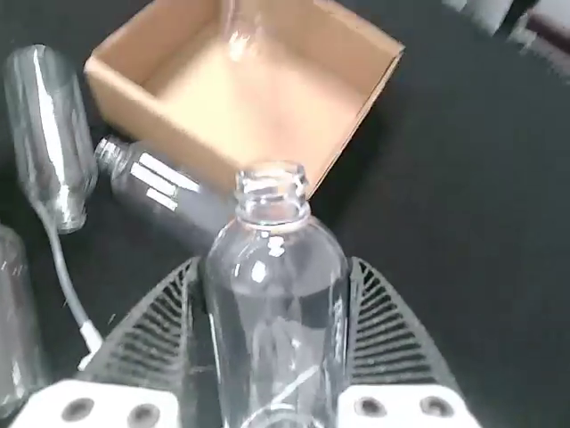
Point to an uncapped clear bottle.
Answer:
(272,330)

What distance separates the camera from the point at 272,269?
10.8 cm

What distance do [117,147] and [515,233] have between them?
0.291 meters

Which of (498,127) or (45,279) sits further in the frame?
(498,127)

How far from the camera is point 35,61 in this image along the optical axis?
25.4cm

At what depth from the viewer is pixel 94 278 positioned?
244mm

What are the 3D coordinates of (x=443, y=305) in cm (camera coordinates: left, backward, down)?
(-11.0, -27.3, 6.5)

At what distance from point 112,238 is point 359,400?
21.8 cm

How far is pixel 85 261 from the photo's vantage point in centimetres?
24.7

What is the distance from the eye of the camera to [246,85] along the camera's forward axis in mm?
322

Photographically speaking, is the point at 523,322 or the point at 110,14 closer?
the point at 523,322

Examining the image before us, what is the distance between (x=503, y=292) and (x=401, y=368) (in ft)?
0.780

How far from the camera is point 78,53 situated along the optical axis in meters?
0.308

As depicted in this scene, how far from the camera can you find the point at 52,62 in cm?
26.1

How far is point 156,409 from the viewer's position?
7.6 centimetres

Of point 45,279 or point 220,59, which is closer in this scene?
point 45,279

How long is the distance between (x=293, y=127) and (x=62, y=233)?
177 millimetres

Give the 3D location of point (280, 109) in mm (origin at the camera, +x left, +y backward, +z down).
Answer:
(1, -318, -79)
